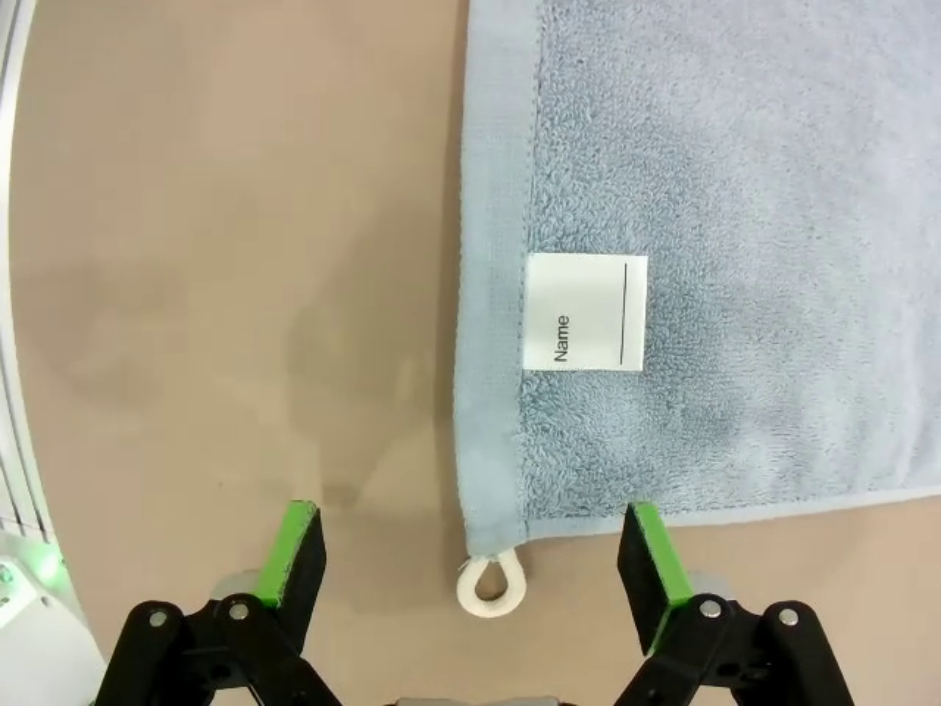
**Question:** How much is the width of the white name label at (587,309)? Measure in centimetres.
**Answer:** The white name label at (587,309): about 3.4 centimetres.

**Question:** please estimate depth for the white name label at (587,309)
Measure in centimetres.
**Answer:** Depth: 14.0 centimetres.

